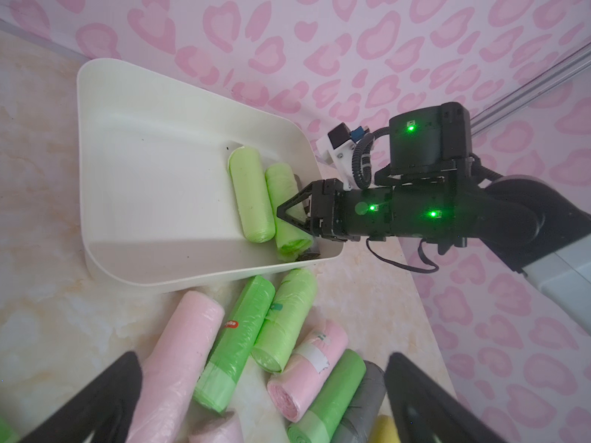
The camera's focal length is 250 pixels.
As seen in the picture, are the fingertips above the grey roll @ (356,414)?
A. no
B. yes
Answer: B. yes
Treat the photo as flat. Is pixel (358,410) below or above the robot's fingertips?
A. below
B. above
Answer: A. below
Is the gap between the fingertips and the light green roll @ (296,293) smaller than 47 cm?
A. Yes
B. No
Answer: A. Yes
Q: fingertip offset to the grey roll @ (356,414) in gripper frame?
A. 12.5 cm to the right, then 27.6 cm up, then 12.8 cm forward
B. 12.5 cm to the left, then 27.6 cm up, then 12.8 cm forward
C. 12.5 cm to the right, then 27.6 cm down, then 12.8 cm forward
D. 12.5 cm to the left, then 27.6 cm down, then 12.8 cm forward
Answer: C. 12.5 cm to the right, then 27.6 cm down, then 12.8 cm forward
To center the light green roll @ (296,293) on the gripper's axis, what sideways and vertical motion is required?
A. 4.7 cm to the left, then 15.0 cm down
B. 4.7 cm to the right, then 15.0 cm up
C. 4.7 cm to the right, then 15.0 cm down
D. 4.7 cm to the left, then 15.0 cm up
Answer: C. 4.7 cm to the right, then 15.0 cm down
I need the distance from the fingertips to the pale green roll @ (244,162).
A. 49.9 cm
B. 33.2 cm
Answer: B. 33.2 cm
